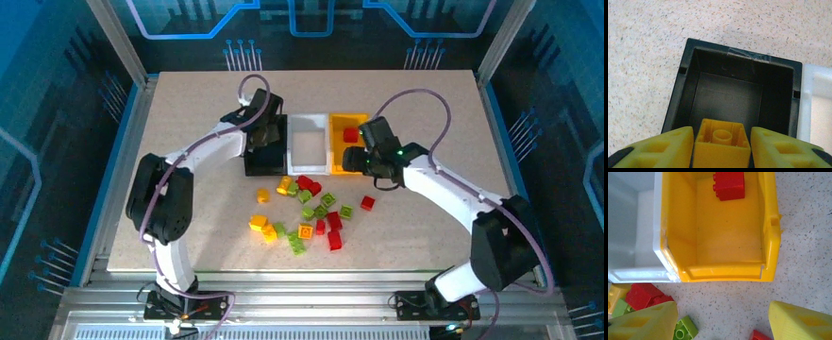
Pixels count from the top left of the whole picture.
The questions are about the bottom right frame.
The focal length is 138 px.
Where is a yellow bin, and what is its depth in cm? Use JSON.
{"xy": [726, 231], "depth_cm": 21.0}
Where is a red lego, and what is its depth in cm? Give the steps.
Position in the image: (729, 185)
Edges: (712, 186), (744, 186)
Size in pixels = 744 - 712 = 32 px
Real size: about 4.4 cm
Distance = focal length * real size / size in pixels = 138 * 4.4 / 32 = 19.0 cm
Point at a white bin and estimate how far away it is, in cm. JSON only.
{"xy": [636, 224], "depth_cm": 25.1}
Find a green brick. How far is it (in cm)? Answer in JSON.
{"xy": [685, 331], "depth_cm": 19.3}
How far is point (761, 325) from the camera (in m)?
0.188
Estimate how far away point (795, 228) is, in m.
0.190
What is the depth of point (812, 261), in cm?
18.1
